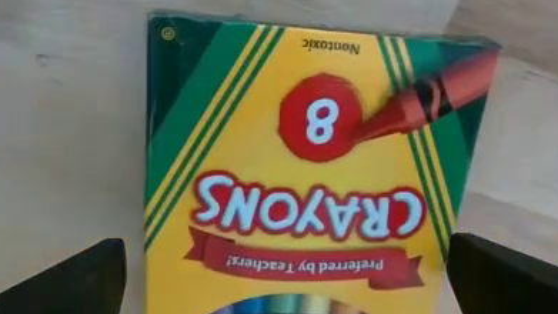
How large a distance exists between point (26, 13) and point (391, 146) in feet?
0.27

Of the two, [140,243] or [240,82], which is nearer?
[240,82]

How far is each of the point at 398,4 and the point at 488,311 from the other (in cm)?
6.6

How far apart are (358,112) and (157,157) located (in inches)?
1.67

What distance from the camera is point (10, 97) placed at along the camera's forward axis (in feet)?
0.33

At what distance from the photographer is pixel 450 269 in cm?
11.0

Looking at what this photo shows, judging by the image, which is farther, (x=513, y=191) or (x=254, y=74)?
(x=513, y=191)

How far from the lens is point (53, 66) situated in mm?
100

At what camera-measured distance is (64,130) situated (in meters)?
0.10

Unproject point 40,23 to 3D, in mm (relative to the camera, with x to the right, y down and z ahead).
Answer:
(-51, -28, 98)

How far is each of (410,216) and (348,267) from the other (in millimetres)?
18

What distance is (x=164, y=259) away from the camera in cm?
10.2

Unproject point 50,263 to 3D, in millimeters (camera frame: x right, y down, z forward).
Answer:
(-59, 27, 115)

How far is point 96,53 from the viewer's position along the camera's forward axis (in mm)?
100

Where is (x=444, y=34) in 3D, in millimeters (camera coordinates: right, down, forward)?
(36, -26, 104)

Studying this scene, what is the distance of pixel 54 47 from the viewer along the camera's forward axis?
0.10 m

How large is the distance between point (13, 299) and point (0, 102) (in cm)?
5.1

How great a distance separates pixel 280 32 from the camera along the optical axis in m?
0.09

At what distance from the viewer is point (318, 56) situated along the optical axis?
0.09m
